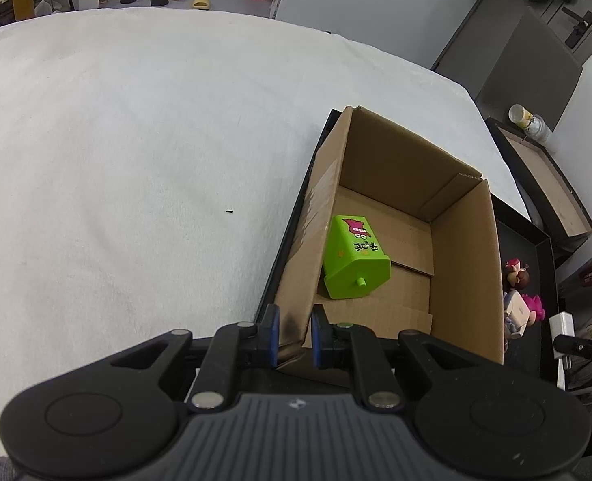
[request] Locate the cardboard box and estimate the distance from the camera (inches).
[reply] (x=462, y=260), 10 in
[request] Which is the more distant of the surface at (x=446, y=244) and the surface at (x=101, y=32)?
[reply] The surface at (x=101, y=32) is further.
